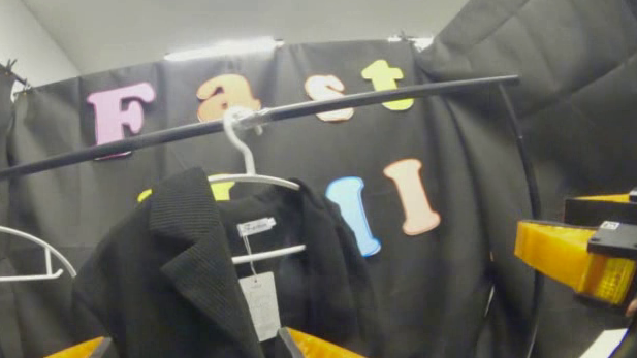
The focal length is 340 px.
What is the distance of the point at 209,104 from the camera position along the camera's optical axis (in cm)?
114.7

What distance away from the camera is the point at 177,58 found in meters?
1.197

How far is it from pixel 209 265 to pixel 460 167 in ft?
3.596

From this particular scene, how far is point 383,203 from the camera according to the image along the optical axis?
1089mm

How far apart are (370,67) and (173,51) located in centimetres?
203.3

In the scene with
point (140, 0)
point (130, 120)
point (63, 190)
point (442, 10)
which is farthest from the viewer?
point (442, 10)

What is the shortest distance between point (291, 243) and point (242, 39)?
262.3 centimetres

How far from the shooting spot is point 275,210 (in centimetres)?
42.1

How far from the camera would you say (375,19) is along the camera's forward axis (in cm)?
251.5

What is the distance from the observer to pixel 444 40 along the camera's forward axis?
4.491ft

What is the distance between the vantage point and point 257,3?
2185 millimetres

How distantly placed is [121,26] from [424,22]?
2616 millimetres

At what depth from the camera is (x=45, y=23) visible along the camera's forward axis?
64.36 inches

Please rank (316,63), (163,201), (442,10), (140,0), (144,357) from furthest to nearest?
(442,10) > (140,0) > (316,63) > (163,201) > (144,357)

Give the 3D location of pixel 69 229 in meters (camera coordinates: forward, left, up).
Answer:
(0.861, 0.813, -0.208)

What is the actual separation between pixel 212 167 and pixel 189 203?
807mm

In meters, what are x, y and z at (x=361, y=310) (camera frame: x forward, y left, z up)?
(0.383, -0.066, -0.179)

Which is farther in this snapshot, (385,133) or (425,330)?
(385,133)

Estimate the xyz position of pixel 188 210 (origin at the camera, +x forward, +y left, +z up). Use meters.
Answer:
(0.262, 0.109, -0.032)

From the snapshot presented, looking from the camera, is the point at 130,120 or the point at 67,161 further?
the point at 130,120

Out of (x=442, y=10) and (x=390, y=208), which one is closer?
(x=390, y=208)

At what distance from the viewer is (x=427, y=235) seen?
42.36 inches

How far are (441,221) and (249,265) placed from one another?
889 millimetres
